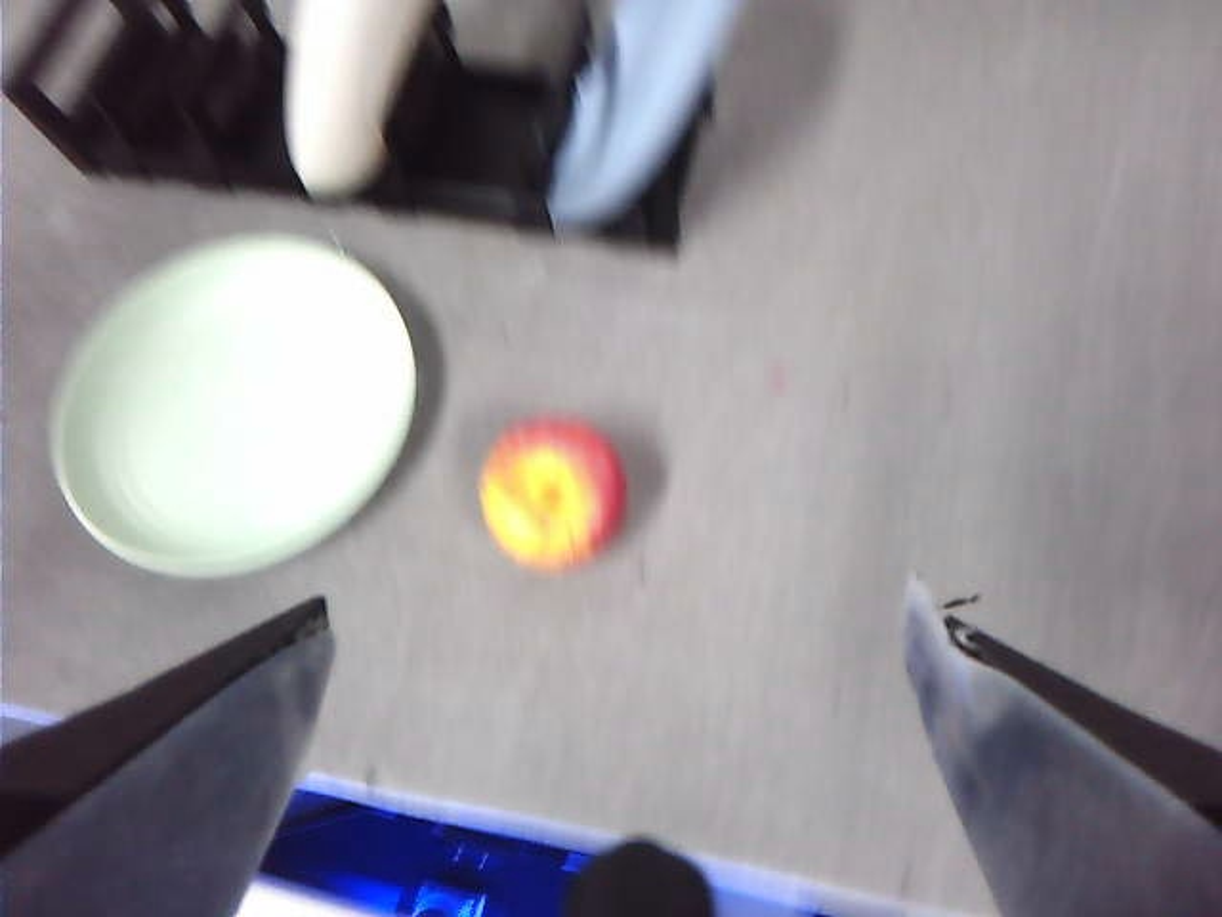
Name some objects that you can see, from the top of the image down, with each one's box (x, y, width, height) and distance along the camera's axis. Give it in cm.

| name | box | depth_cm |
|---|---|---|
| black rack | [4, 0, 706, 246] | 55.8 |
| light green bowl | [50, 237, 366, 340] | 49.1 |
| red and yellow apple | [479, 418, 147, 153] | 39.6 |

